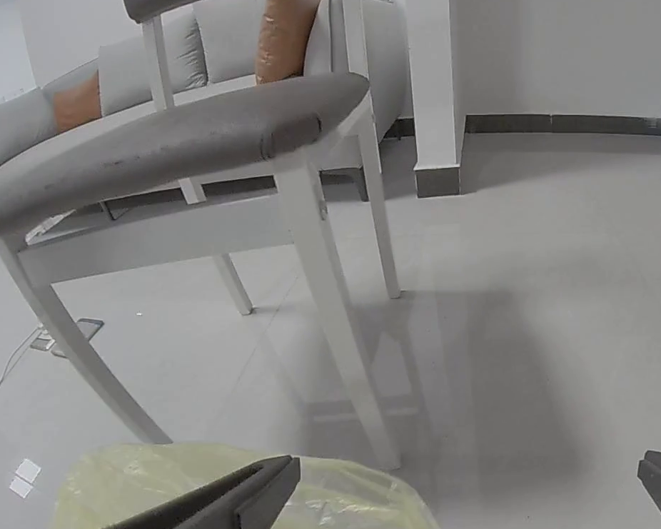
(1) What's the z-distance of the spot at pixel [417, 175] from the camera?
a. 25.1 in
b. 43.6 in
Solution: b. 43.6 in
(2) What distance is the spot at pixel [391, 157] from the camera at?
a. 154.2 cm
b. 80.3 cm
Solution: a. 154.2 cm
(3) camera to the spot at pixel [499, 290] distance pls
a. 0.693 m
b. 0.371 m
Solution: a. 0.693 m
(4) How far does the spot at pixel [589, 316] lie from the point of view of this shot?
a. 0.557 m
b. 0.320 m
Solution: a. 0.557 m
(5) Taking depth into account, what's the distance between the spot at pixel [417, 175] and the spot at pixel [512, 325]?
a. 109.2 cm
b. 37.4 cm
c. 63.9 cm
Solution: c. 63.9 cm
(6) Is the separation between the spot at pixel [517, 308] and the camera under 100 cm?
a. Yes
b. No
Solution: a. Yes
